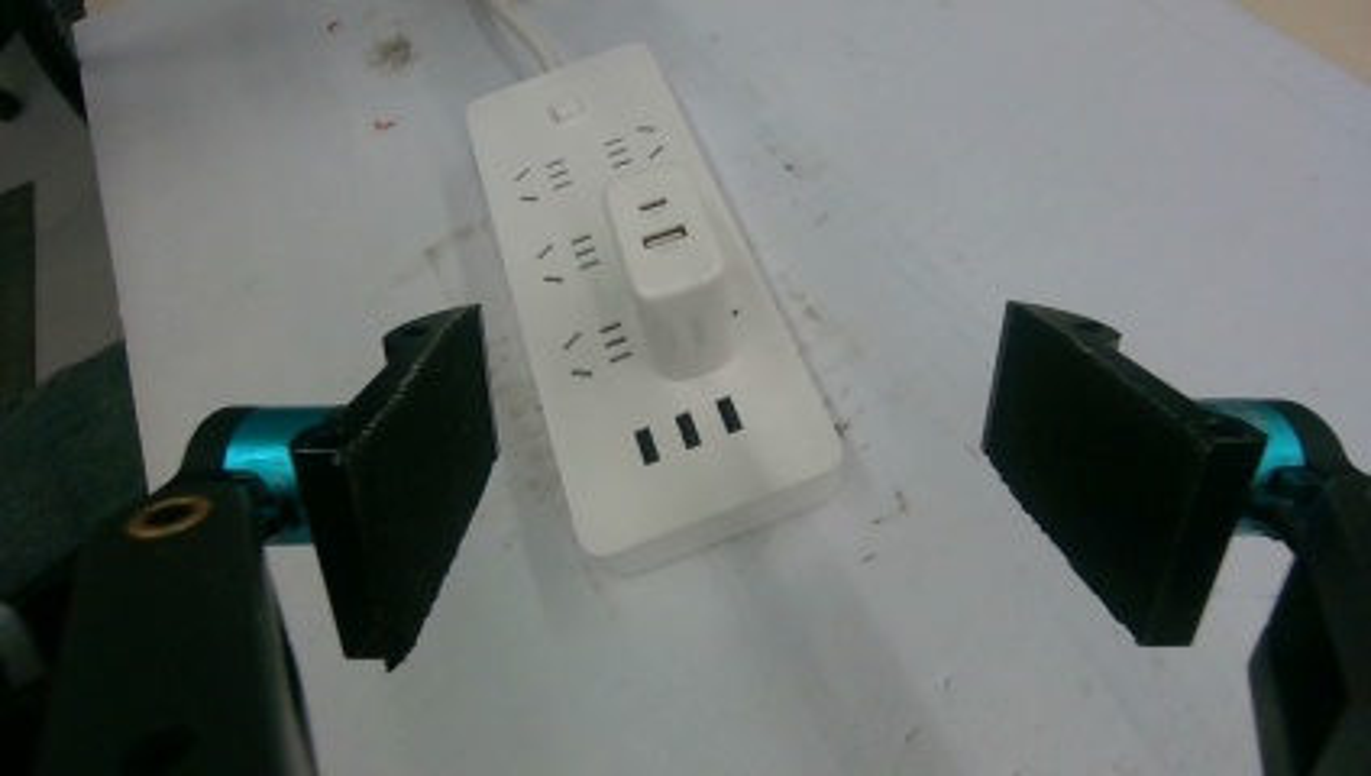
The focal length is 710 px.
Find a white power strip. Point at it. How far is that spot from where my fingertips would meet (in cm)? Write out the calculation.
Where the fingertips would meet: at (740, 428), depth ~ 11.2 cm
White power strip: at (696, 447), depth ~ 22.1 cm
Ahead = object depth - fingertip depth = 22.1 - 11.2 = 10.9 cm
Right of the fingertips ~ -0.5 cm
Down from the fingertips ~ 1.3 cm
Distance = sqrt(ahead**2 + right**2 + down**2) = sqrt(10.9**2 + (-0.5)**2 + 1.3**2) = 11.0 cm
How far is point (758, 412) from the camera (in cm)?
22.3
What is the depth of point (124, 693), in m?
0.050
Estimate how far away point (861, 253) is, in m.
0.279
